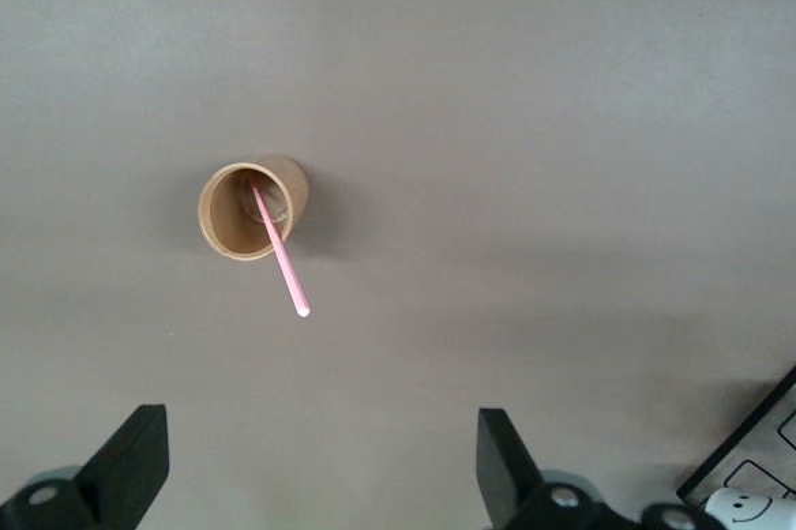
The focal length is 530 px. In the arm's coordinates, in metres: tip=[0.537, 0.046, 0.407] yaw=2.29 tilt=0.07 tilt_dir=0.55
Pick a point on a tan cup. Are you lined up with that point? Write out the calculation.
Tan cup: pixel (232, 213)
Where the gripper would land: (353, 214)
Gap right in the image ≈ -0.113 m
Gap up in the image ≈ 0.012 m
Image right, in the arm's axes = (cos(yaw), sin(yaw)) = (cos(2.29), sin(2.29)) = (-0.659, 0.752)
Image up, in the arm's axes = (-sin(yaw), cos(yaw)) = (-0.752, -0.659)
Move = gap right · image right + gap up · image up = -0.113 · (-0.659, 0.752) + 0.012 · (-0.752, -0.659) = (0.065, -0.093) m
Target = tip + move = (0.537, 0.046) + (0.065, -0.093) = (0.602, -0.047) m
Length of the move = √(0.065² + (-0.093)²) = 0.113 m
Lined up (within 0.02 m)? 0.113 ≥ 0.02, so no
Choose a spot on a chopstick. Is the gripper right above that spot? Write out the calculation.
Chopstick: pixel (281, 256)
Where the gripper would land: (353, 214)
Gap right in the image ≈ -0.055 m
Gap up in the image ≈ -0.011 m
Image right, in the arm's axes = (cos(yaw), sin(yaw)) = (cos(2.29), sin(2.29)) = (-0.659, 0.752)
Image up, in the arm's axes = (-sin(yaw), cos(yaw)) = (-0.752, -0.659)
Move = gap right · image right + gap up · image up = -0.055 · (-0.659, 0.752) + (-0.011) · (-0.752, -0.659) = (0.045, -0.034) m
Target = tip + move = (0.537, 0.046) + (0.045, -0.034) = (0.582, 0.012) m
Length of the move = √(0.045² + (-0.034)²) = 0.056 m
Lined up (within 0.02 m)? 0.056 ≥ 0.02, so no
